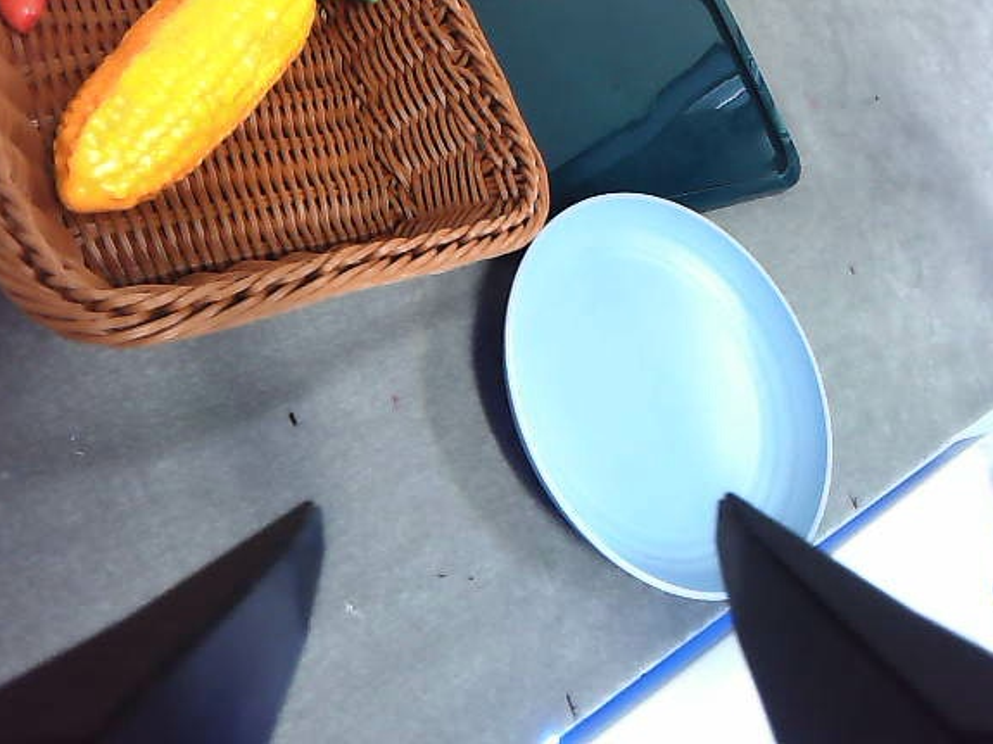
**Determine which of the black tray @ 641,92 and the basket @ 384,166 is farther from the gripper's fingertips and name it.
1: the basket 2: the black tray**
2

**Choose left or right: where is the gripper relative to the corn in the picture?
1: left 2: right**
2

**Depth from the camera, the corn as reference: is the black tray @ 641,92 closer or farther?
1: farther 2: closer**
1

